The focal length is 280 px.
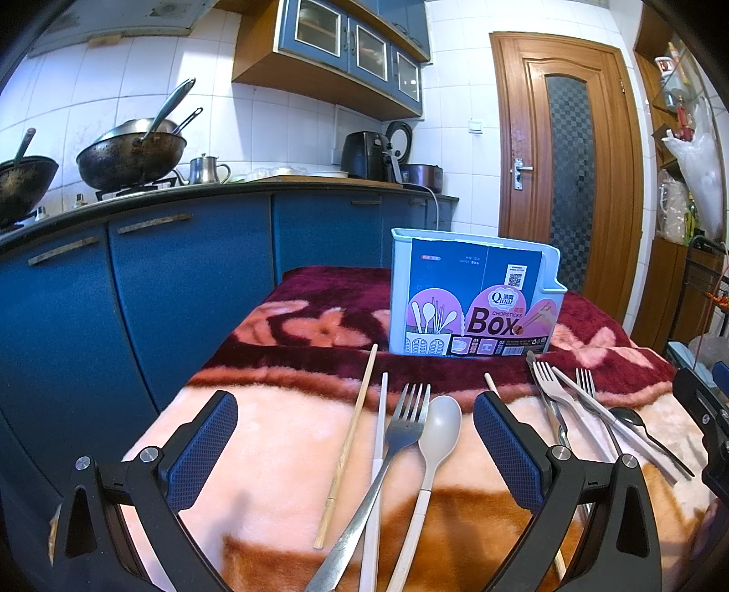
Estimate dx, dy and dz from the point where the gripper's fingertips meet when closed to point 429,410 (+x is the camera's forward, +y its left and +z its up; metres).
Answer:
(0.052, -0.050, -0.034)

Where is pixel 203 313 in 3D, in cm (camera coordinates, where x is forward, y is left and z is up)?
(53.6, 33.0, -0.4)

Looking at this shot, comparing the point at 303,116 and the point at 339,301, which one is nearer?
the point at 339,301

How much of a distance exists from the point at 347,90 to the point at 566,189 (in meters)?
1.220

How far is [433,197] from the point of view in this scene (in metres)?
1.223

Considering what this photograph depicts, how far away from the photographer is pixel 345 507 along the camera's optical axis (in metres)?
0.122

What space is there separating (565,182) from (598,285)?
57.8cm

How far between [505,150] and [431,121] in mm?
499

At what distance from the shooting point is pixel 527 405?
0.606 feet

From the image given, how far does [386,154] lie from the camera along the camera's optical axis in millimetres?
1152

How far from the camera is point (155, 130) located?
1.231ft

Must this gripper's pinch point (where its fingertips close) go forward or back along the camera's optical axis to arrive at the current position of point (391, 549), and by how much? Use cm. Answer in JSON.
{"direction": "back", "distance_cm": 3.4}

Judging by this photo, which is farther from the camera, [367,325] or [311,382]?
[367,325]

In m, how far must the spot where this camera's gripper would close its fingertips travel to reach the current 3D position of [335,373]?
0.107

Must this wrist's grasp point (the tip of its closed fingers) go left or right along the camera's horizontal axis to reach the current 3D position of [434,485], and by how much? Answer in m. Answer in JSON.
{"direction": "right", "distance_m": 0.043}

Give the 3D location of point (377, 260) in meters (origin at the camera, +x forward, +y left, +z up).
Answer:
(1.020, -0.070, 0.188)

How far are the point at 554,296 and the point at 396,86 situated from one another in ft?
4.866

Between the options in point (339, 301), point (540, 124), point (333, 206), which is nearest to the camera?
point (339, 301)

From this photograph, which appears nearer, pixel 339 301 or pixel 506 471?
pixel 506 471

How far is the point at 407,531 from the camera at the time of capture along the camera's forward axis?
0.349ft

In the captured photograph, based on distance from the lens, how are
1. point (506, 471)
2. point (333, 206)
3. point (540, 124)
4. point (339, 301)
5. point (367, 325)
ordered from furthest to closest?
point (540, 124)
point (333, 206)
point (339, 301)
point (367, 325)
point (506, 471)

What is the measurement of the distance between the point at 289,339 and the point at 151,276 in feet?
1.121

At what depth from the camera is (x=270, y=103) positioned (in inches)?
37.96

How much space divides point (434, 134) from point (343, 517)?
1831 millimetres

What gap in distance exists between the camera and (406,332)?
10.37 inches

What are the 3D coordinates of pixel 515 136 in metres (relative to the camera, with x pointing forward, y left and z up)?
(1.131, -0.856, 0.949)

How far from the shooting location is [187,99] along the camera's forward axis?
2.232 ft
